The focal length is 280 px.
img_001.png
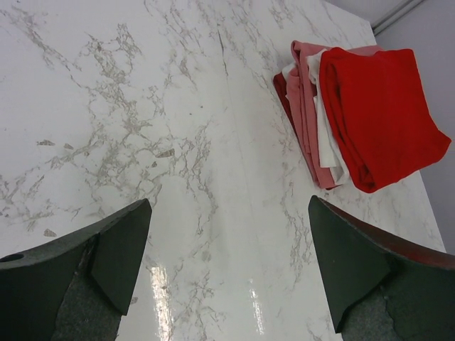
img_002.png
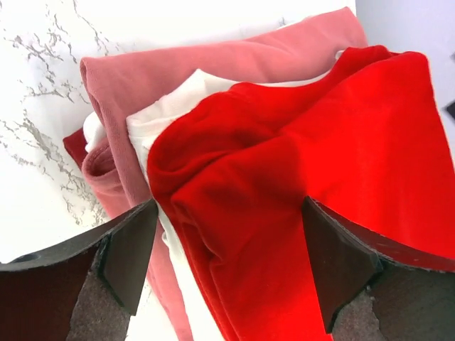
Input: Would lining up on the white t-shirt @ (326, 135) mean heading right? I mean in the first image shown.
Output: yes
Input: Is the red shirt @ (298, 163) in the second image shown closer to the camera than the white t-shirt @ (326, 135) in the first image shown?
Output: yes
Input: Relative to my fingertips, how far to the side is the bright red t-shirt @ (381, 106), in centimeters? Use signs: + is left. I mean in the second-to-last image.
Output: -23.2
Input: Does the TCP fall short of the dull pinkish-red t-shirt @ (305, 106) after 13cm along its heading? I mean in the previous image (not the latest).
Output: yes
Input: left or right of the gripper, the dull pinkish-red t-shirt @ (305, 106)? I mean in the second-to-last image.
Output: right
